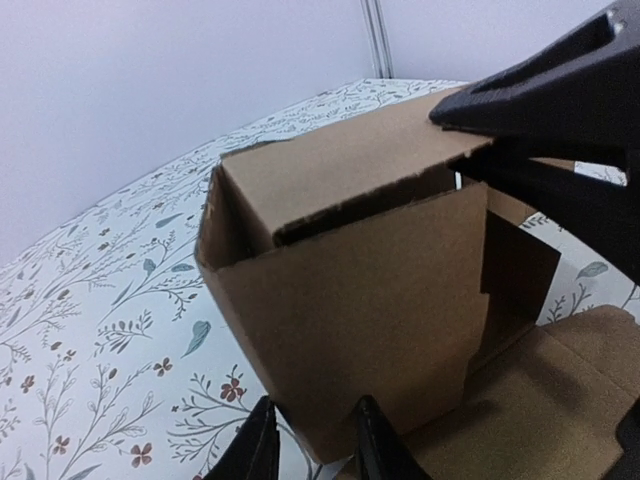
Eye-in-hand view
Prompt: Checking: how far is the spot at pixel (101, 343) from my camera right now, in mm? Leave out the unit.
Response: 196

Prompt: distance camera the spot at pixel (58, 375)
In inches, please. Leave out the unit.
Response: 6.9

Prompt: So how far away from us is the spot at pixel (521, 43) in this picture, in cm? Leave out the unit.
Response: 45.6

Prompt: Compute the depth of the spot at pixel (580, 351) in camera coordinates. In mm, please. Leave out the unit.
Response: 117

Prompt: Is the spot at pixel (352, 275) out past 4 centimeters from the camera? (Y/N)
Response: Y

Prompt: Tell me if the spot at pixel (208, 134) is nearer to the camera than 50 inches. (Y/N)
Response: Y

